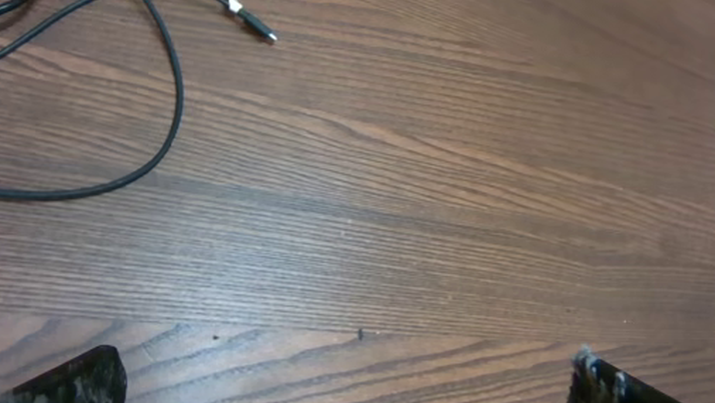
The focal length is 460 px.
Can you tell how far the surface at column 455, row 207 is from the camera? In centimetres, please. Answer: ~38.1 centimetres
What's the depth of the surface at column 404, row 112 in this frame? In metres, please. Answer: ~0.390 metres
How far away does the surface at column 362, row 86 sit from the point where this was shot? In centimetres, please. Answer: ~37.9 centimetres
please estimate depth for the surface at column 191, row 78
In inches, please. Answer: ~12.5 inches
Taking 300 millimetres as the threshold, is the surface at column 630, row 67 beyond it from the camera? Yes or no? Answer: yes
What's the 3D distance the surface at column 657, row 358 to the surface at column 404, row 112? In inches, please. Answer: ~13.1 inches
